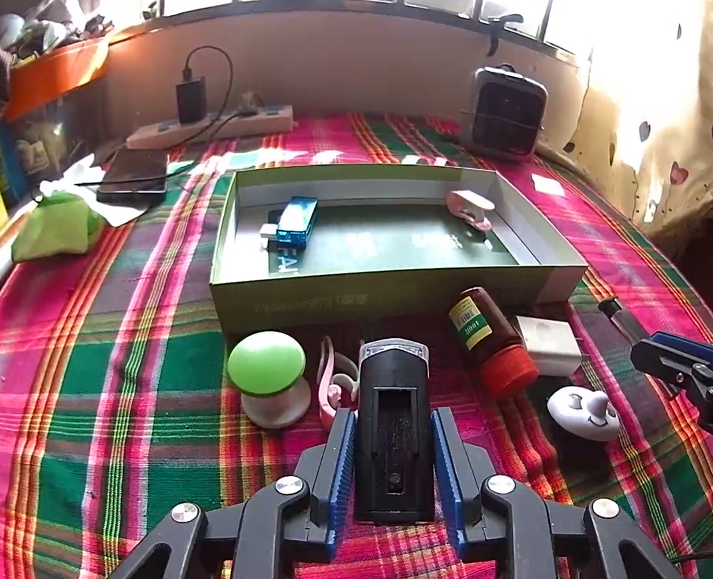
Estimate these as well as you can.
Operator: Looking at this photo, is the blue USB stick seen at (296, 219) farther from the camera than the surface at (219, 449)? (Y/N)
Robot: Y.
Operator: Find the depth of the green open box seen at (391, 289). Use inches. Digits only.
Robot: 7.3
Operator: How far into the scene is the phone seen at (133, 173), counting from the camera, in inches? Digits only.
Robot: 12.1
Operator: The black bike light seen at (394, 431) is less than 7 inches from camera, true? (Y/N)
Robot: Y.
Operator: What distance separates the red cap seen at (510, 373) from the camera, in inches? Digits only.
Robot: 5.9
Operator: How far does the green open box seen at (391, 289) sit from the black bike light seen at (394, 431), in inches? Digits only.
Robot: 3.7
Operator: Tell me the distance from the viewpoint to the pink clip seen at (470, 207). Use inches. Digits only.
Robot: 11.4
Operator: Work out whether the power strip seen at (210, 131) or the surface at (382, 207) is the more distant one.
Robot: power strip seen at (210, 131)
